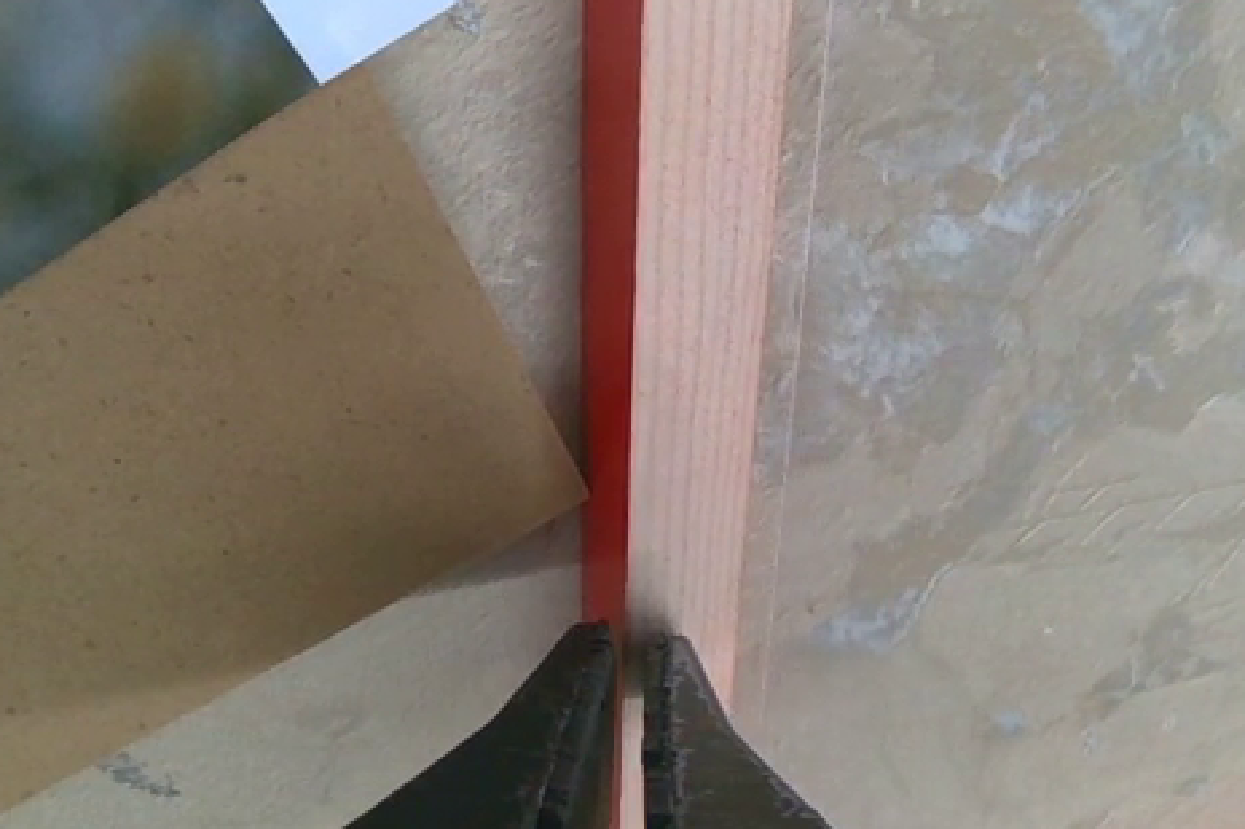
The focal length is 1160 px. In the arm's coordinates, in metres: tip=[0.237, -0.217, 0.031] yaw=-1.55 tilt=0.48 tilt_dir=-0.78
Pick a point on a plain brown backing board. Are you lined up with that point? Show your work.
Plain brown backing board: at (73, 508)
Going straight down, the gripper lands at: (594, 585)
Gap right in the image ≈ -0.060 m
Gap up in the image ≈ 0.025 m
Image right, in the arm's axes = (cos(yaw), sin(yaw)) = (cos(-1.55), sin(-1.55)) = (0.021, -1.000)
Image up, in the arm's axes = (-sin(yaw), cos(yaw)) = (1.000, 0.021)
Move = gap right · image right + gap up · image up = -0.060 · (0.021, -1.000) + 0.025 · (1.000, 0.021) = (0.024, 0.061) m
New position = tip + move = (0.237, -0.217) + (0.024, 0.061) = (0.261, -0.156) m
Length of the move = √(0.024² + 0.061²) = 0.066 m
Lined up (within 0.02 m)? 0.066 ≥ 0.02, so no
